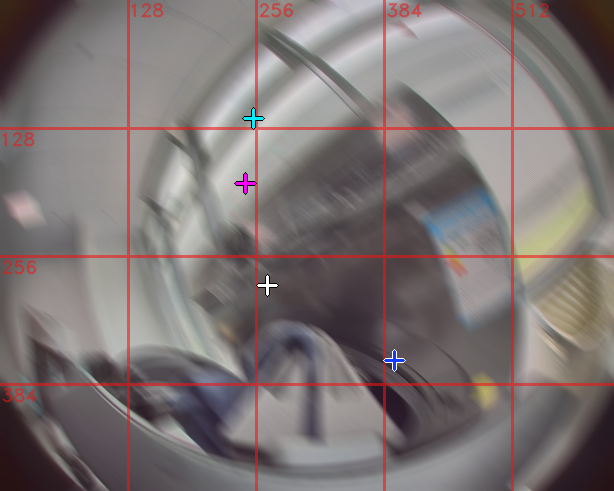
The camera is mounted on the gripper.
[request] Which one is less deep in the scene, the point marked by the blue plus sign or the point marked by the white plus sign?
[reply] Comparing the point marked by the blue plus sign and the point marked by the white plus sign, the smaller distance from the camera belongs to the point marked by the blue plus sign.
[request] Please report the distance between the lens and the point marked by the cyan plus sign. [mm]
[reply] The point marked by the cyan plus sign sits 1158 mm from the camera.
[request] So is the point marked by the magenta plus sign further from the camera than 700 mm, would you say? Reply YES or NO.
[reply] YES.
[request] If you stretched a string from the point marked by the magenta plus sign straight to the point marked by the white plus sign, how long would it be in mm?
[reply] A straight line from the point marked by the magenta plus sign to the point marked by the white plus sign would be 1303 mm long.
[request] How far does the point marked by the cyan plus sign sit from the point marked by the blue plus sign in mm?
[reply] A straight line from the point marked by the blue plus sign to the point marked by the cyan plus sign would be 1658 mm long.
